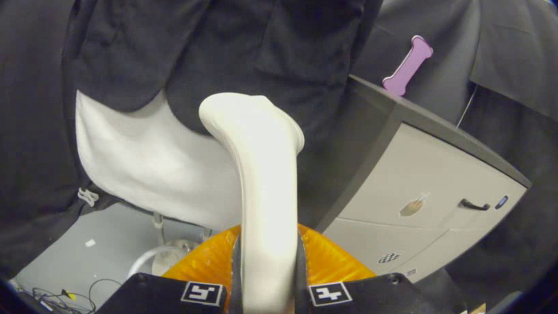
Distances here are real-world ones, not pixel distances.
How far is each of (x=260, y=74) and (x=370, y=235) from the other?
0.965 feet

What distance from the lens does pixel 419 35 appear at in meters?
0.612

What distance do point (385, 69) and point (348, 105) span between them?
637mm

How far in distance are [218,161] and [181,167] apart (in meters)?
0.049

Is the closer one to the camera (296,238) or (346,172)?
(296,238)

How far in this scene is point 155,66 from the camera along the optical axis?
0.653 feet

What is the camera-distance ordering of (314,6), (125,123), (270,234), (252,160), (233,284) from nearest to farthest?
(233,284)
(270,234)
(252,160)
(314,6)
(125,123)

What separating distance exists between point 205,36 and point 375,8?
10.11 inches

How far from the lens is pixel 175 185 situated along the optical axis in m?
0.264

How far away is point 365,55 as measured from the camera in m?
0.679

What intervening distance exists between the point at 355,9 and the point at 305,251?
273mm

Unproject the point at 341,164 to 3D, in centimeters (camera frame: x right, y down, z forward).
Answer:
(7.5, 1.1, 25.5)

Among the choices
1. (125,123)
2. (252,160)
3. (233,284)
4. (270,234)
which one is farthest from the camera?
(125,123)

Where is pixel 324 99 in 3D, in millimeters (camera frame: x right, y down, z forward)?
(56, -78, 253)

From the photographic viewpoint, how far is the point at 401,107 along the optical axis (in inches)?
7.08

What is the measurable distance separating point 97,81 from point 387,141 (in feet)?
1.166

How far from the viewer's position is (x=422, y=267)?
0.406 metres

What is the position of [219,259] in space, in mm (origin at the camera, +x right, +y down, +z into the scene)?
(-29, 60, 96)

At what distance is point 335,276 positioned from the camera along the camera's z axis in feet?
0.274

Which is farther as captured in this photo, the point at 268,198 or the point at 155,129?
the point at 155,129

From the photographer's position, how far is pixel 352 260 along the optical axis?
9.5cm

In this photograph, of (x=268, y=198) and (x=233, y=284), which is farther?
(x=268, y=198)

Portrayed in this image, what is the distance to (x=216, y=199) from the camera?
11.12 inches
